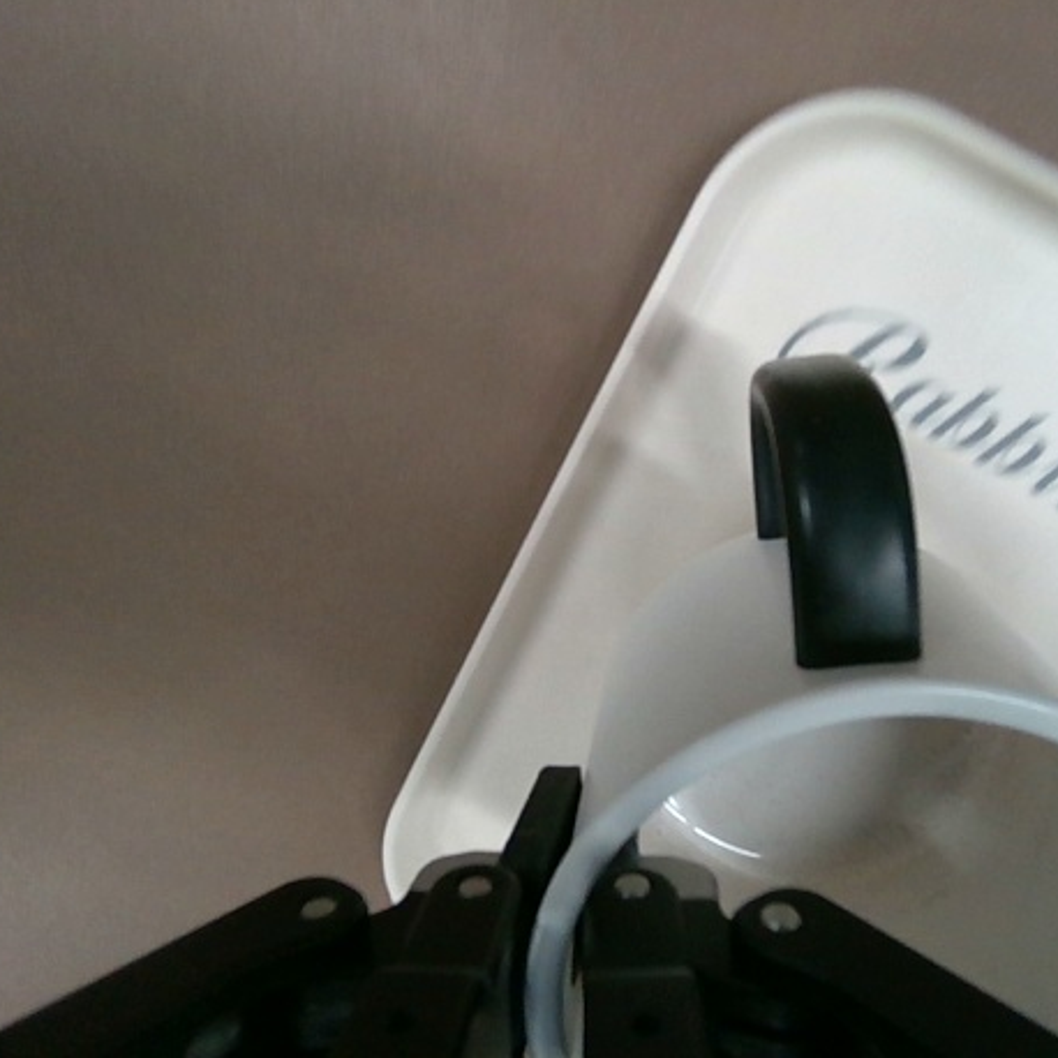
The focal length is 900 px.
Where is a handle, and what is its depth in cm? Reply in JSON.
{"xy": [832, 493], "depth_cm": 11.0}
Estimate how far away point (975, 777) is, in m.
0.177
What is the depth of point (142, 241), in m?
0.197
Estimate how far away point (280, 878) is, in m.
0.232
